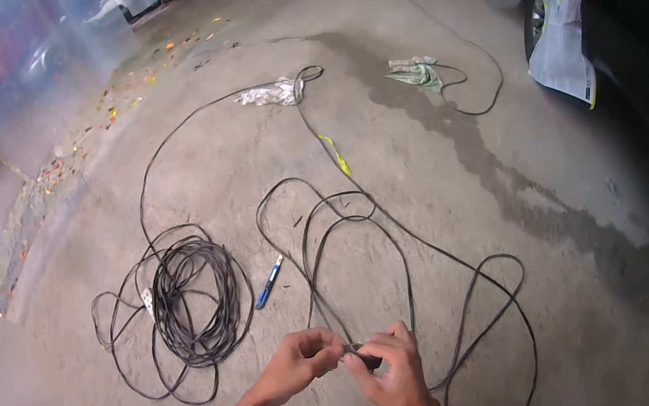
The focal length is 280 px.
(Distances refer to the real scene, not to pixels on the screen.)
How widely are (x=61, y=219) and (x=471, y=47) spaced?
247.0cm

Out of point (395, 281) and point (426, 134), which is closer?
point (395, 281)

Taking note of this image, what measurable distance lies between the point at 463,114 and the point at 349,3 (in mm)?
1193

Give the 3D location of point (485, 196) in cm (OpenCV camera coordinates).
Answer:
(49.6, -3.4, 77.4)

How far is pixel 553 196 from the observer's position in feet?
2.411

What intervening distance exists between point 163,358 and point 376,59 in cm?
140.9

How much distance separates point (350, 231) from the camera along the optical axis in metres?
0.763

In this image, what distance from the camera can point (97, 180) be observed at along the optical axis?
3.805 feet

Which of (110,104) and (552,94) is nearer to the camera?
(552,94)

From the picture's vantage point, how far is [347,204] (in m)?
0.807

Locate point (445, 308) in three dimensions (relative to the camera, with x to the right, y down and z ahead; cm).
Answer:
(30.7, 25.2, 62.0)

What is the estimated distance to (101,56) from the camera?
45.01 inches

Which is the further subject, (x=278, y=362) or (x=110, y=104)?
(x=110, y=104)

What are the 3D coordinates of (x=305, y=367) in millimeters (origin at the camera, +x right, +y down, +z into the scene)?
(-21, 198, 300)

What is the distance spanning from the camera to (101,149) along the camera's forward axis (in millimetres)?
1371

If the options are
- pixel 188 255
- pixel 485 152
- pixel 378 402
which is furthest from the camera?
pixel 485 152

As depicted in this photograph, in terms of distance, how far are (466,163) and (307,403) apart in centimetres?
84.2

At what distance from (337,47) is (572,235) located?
128.2 centimetres

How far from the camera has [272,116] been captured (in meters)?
1.052

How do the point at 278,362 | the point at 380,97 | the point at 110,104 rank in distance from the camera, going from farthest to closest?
1. the point at 110,104
2. the point at 380,97
3. the point at 278,362

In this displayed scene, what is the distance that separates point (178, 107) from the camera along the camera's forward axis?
4.256 feet

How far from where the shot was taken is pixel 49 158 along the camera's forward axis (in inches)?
67.26

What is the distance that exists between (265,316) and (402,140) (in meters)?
0.694
